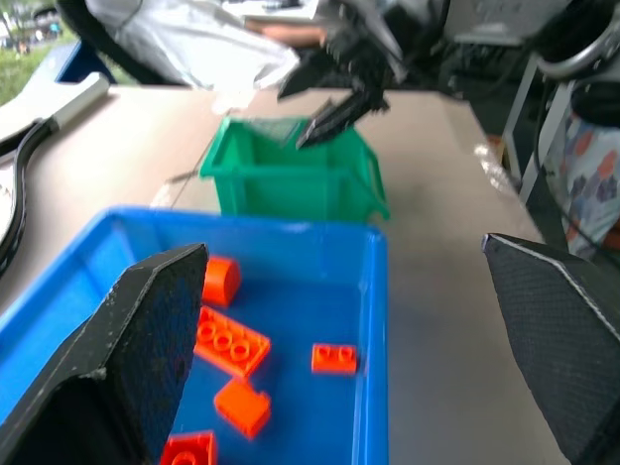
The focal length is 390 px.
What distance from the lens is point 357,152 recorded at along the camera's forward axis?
42.2cm

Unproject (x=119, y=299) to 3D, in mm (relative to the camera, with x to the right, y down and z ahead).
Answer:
(-33, 12, 67)

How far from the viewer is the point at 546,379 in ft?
0.240

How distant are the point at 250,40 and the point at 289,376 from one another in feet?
3.224

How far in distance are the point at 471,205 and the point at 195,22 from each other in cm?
93.7

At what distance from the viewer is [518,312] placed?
3.29 inches

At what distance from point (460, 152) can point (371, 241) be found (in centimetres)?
28.2

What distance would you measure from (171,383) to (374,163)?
37.2 centimetres

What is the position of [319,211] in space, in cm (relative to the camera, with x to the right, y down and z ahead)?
(0.9, -1.9, 35.5)

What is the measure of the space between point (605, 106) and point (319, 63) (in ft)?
0.785

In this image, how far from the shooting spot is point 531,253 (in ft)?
0.261

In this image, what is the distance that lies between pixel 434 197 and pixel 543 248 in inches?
13.77

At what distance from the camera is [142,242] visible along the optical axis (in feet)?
1.066

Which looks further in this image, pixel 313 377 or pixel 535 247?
pixel 313 377

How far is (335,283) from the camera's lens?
0.314 meters

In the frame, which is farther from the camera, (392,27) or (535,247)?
(392,27)

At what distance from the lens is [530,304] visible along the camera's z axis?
79mm

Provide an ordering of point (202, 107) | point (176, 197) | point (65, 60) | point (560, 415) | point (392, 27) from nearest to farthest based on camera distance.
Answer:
point (560, 415) < point (392, 27) < point (176, 197) < point (202, 107) < point (65, 60)

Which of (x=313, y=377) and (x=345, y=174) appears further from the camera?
(x=345, y=174)

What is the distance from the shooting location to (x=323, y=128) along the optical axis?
323 millimetres

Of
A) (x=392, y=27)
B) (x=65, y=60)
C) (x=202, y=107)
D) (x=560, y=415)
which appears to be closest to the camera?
(x=560, y=415)

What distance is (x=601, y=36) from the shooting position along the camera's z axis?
287mm

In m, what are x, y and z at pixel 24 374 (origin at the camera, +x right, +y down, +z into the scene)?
(-0.173, 0.086, 0.234)
